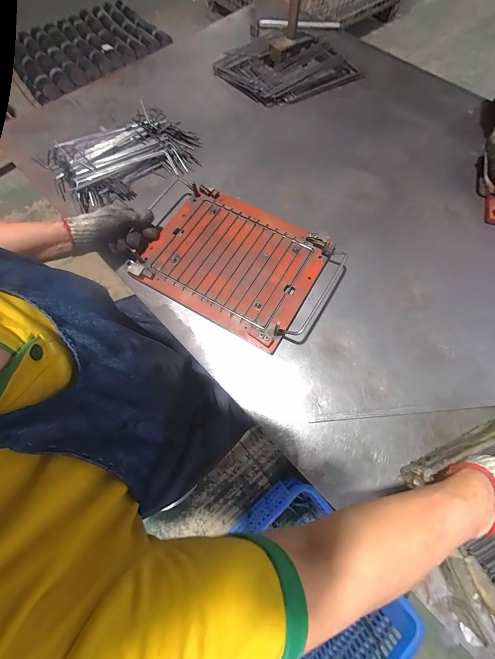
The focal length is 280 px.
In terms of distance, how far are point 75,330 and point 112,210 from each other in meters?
0.299

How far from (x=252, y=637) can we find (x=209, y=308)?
1.299 ft

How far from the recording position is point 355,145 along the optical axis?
26.01 inches

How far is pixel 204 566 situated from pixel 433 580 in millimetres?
349

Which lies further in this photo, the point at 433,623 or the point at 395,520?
the point at 433,623

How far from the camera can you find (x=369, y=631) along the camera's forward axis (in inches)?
28.54

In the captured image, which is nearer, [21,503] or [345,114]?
[21,503]

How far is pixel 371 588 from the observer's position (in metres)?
0.206

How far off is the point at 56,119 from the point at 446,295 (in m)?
0.966

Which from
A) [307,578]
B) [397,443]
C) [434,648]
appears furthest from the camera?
[434,648]

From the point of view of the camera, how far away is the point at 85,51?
5.735ft

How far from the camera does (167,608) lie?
0.493 feet

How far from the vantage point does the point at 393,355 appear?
0.456 meters

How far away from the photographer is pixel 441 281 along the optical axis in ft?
1.637

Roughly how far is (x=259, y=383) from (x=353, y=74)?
0.856 meters

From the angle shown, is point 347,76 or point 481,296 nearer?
point 481,296

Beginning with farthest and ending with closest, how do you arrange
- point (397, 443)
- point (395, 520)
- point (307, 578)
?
point (397, 443), point (395, 520), point (307, 578)

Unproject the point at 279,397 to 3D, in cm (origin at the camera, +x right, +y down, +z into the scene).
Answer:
(5.0, 10.7, 44.4)

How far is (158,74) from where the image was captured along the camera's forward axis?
2.532ft

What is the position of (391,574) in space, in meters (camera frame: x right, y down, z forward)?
(0.110, 0.187, 0.213)

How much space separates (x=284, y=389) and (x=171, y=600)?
315 mm

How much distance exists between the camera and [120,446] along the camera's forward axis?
0.743ft

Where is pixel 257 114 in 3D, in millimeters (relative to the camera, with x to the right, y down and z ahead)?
(25, -535, 696)
